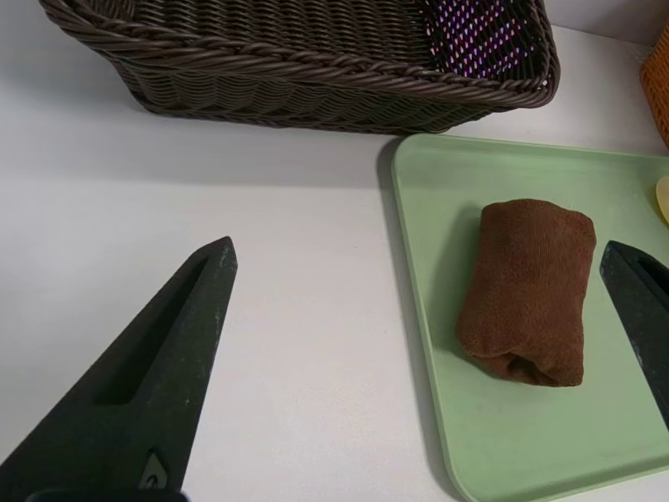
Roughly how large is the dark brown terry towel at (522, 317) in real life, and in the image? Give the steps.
True size ≈ 12.3 cm
Edge pixels: (516, 381), (534, 200)
Apparent size = √((534 - 516)² + (381 - 200)²) = 182 px
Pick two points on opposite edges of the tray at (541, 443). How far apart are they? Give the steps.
True size ≈ 27.2 cm
Edge pixels: (576, 149), (638, 475)
Apparent size = √((638 - 576)² + (475 - 149)²) = 332 px
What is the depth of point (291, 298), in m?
0.309
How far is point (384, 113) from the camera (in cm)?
33.7
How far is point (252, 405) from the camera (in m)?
0.278
